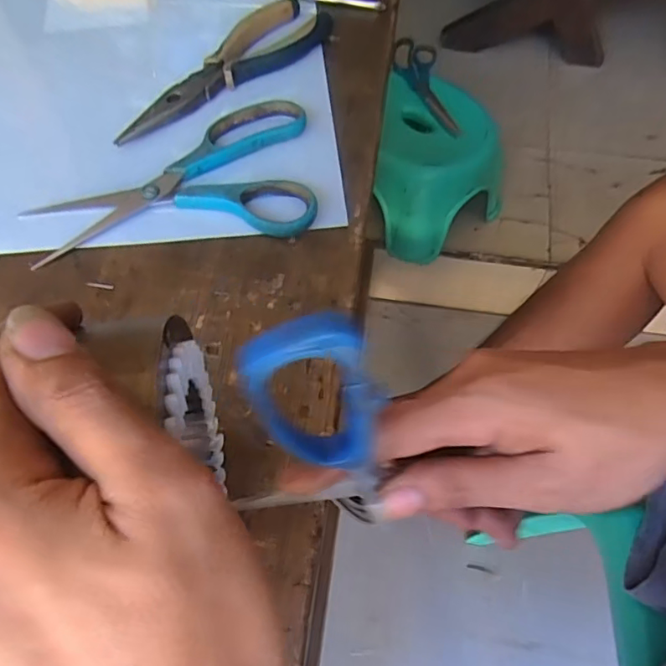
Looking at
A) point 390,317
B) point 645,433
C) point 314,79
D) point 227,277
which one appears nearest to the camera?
point 645,433

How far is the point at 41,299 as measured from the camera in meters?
0.315

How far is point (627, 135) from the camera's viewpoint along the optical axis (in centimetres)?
113.4

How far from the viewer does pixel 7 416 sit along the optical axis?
0.125 metres

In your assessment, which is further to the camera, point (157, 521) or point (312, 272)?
point (312, 272)

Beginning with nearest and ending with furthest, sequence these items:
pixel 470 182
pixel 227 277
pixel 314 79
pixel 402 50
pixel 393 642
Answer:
pixel 227 277, pixel 314 79, pixel 393 642, pixel 470 182, pixel 402 50

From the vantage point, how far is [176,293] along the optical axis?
0.319m

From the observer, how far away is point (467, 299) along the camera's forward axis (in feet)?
3.581

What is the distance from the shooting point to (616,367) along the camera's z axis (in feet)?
0.716

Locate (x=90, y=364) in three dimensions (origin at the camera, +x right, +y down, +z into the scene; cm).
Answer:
(-6.4, 0.9, 13.6)

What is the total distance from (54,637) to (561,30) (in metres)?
1.425

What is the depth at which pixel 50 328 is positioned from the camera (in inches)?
5.57

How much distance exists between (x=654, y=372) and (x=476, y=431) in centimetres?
7.7

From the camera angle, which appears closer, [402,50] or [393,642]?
[393,642]

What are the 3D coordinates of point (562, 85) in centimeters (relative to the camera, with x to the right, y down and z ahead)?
(48.6, -52.0, 123.8)

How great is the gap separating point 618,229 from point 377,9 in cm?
30.5

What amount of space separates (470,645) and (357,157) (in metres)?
0.723

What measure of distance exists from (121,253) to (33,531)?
25.4 cm

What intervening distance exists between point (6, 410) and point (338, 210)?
0.259 m

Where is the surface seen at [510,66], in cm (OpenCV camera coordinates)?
(38.3, -57.5, 126.6)

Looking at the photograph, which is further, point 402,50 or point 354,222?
point 402,50

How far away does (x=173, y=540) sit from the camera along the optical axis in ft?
0.360

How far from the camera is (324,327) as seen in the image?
0.463 ft
